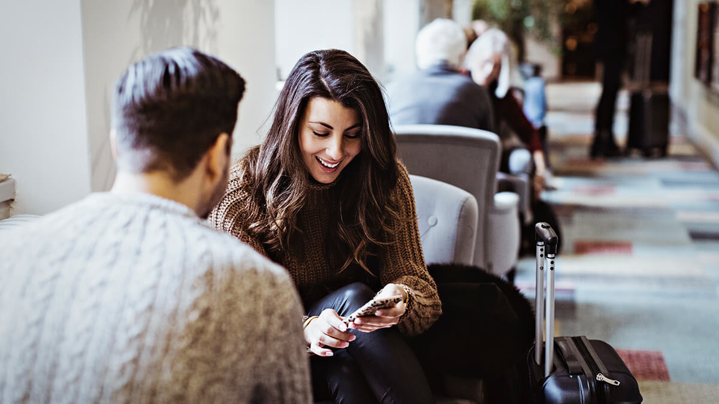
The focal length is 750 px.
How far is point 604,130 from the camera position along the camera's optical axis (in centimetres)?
808

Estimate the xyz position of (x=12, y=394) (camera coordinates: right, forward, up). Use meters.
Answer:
(-0.39, 0.85, -0.22)

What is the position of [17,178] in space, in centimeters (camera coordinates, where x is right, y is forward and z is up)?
(-86, 189, 6)

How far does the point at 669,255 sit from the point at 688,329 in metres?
1.23

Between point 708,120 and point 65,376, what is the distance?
29.0 ft

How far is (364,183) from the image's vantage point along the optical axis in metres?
1.90

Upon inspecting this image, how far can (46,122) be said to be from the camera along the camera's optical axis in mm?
1845

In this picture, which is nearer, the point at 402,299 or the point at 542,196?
the point at 402,299

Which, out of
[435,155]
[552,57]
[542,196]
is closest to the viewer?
[435,155]

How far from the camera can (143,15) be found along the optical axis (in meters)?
2.14

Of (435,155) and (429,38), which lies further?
(429,38)

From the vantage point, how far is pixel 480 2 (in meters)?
9.23

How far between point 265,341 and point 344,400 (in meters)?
0.81

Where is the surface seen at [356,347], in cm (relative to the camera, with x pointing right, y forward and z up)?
(-1, 171, -33)

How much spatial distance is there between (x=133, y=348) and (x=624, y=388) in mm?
1427

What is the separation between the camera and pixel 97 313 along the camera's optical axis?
834mm

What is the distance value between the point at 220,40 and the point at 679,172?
5.63m

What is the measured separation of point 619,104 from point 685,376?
11.4 metres

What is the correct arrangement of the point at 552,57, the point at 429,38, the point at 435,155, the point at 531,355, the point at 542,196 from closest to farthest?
the point at 531,355
the point at 435,155
the point at 429,38
the point at 542,196
the point at 552,57

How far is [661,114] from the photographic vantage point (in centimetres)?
779

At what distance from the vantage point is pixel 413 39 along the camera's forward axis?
21.4ft

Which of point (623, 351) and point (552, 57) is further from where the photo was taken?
point (552, 57)

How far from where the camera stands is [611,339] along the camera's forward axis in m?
3.22
